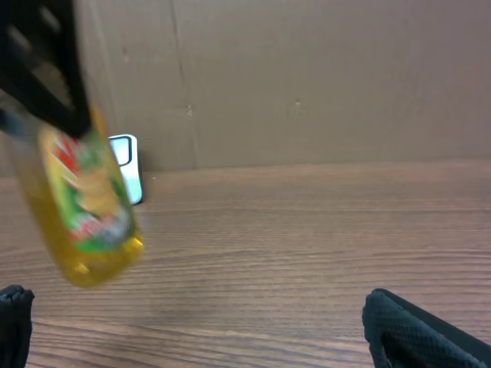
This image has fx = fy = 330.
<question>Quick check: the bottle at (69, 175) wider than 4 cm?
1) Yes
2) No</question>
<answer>1</answer>
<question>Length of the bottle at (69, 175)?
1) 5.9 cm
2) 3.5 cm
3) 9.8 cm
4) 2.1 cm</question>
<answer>3</answer>
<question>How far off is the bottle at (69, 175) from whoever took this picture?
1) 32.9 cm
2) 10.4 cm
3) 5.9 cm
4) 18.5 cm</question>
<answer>4</answer>
